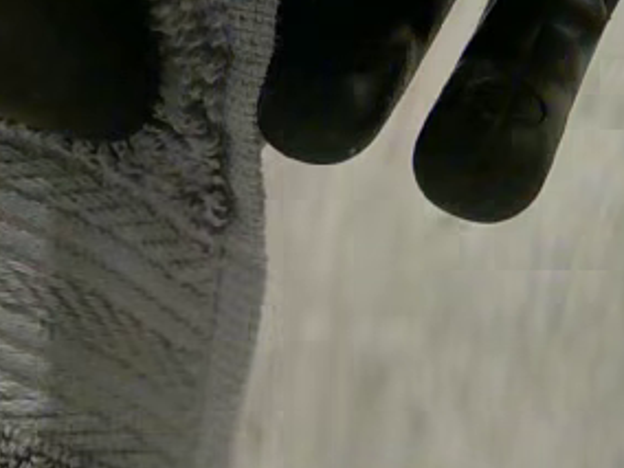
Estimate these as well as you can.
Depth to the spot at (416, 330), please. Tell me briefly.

In this image, the depth of the spot at (416, 330) is roughly 548mm.

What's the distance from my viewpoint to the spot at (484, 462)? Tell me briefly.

The estimated depth of the spot at (484, 462) from the camera is 517mm.

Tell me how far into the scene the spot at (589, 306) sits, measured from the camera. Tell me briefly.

The z-distance from the camera to the spot at (589, 306) is 523mm.

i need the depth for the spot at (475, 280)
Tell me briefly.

The distance from the camera to the spot at (475, 280) is 546mm.

